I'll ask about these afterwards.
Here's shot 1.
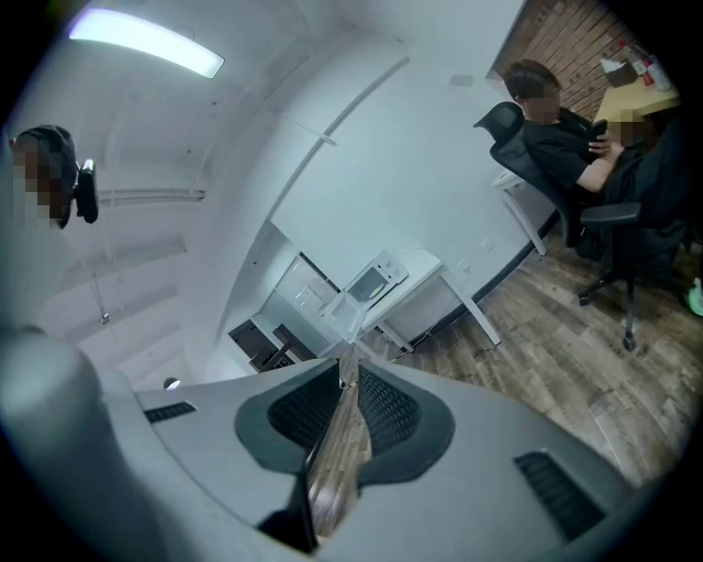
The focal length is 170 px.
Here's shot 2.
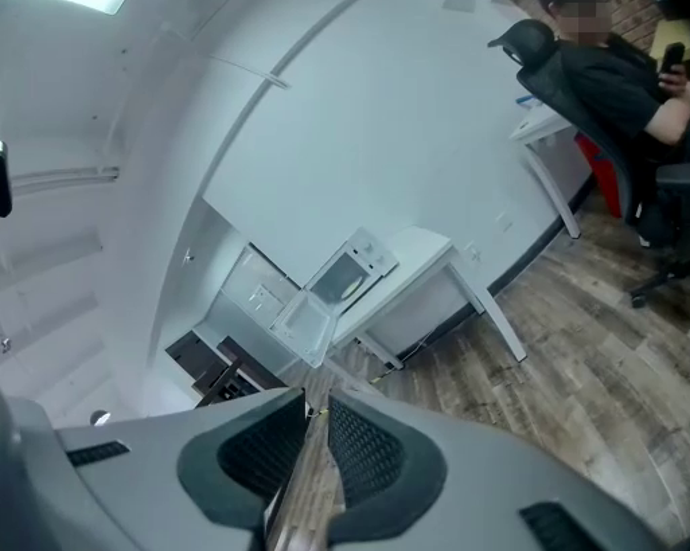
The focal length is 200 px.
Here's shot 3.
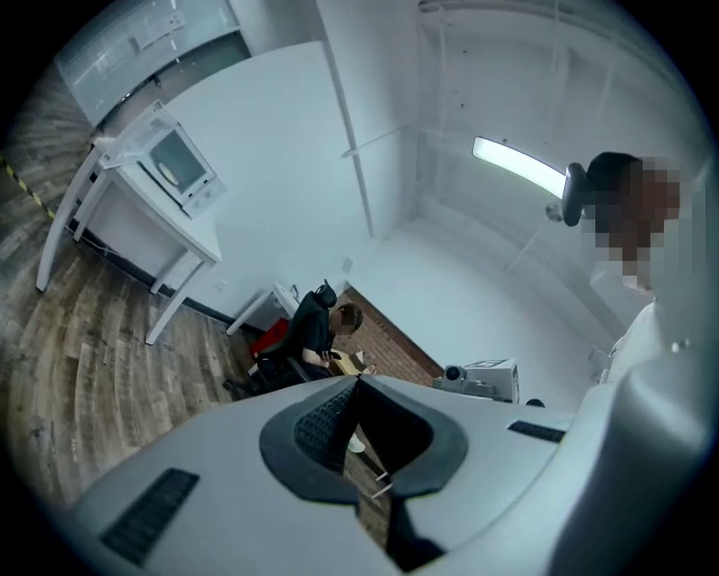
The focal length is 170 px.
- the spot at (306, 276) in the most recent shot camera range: 7.0 feet
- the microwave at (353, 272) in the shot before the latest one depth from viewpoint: 3.5 feet
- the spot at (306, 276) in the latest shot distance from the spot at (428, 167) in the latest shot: 7.5 feet
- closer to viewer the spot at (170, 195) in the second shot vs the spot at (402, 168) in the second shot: the spot at (402, 168) in the second shot
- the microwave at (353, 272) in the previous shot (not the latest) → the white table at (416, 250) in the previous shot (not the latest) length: 1.1 feet
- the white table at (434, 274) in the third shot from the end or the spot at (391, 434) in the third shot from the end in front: the spot at (391, 434) in the third shot from the end
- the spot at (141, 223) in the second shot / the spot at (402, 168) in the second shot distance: 8.2 feet
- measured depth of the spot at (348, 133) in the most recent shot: 4.1 feet
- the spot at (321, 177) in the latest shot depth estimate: 4.7 feet
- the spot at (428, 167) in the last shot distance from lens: 6.6 feet
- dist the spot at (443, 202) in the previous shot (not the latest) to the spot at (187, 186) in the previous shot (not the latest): 6.4 feet
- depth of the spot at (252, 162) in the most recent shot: 3.2 feet
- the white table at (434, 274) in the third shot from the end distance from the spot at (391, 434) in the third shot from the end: 3.2 feet
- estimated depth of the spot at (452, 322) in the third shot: 6.4 feet
